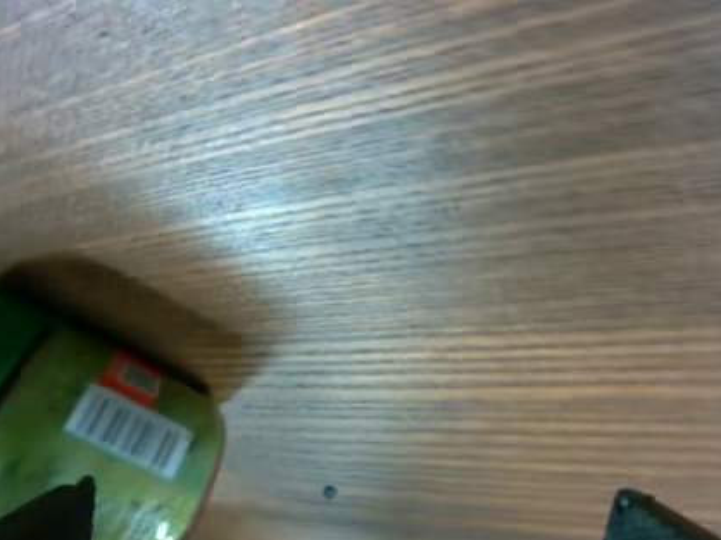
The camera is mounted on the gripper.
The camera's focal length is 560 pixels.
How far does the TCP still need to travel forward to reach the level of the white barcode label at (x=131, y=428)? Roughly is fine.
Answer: 6 centimetres in the pointing direction.
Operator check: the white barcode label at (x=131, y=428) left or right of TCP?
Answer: Left.
